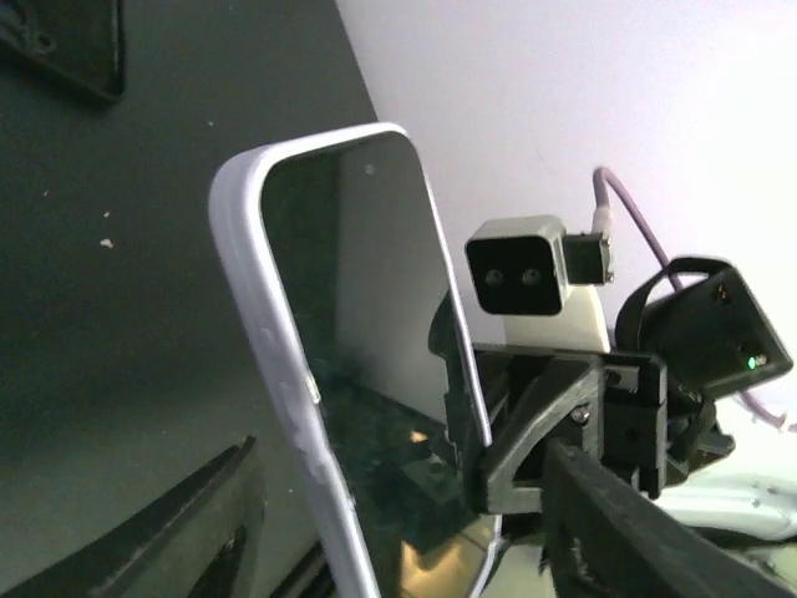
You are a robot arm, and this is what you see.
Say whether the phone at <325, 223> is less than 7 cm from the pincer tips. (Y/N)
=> Y
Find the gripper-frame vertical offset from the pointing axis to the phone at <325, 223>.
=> 4.1 cm up
